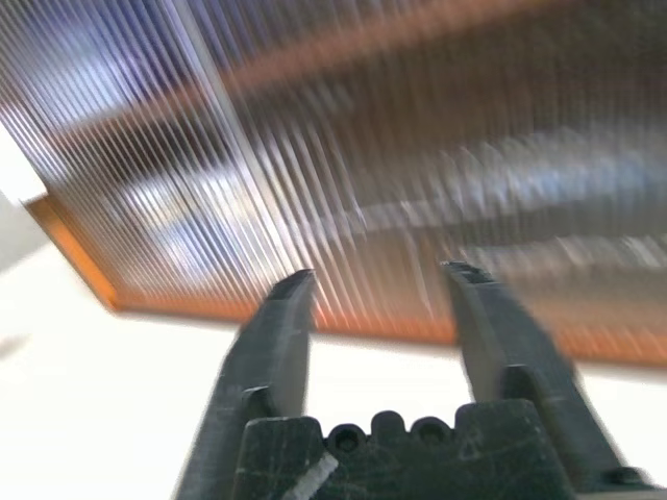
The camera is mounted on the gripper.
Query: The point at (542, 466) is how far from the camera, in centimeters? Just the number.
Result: 5.6
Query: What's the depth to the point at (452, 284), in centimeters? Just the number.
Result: 10.4
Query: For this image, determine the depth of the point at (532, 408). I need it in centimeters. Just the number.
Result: 6.4
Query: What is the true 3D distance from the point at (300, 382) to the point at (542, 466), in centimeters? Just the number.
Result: 4.9
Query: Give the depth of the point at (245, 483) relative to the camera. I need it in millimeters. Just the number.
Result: 59
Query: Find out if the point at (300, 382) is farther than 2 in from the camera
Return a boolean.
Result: True
